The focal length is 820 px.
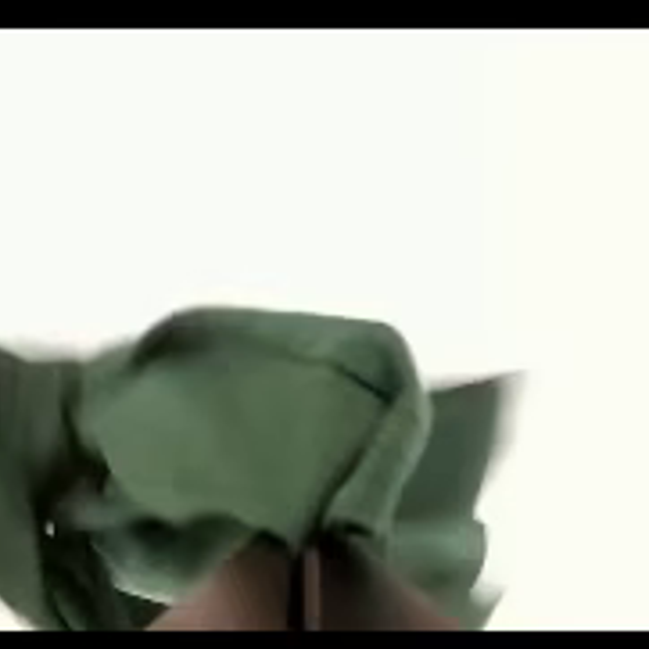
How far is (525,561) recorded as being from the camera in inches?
19.14

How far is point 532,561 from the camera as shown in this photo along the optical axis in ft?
1.591

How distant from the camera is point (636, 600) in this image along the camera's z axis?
462 mm

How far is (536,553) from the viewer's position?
1.592 feet

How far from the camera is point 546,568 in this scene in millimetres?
481

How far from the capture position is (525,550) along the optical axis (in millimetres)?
488

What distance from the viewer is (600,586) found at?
470 mm

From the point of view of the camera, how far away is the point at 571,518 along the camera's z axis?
483mm

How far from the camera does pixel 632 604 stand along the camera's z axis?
46.2 cm
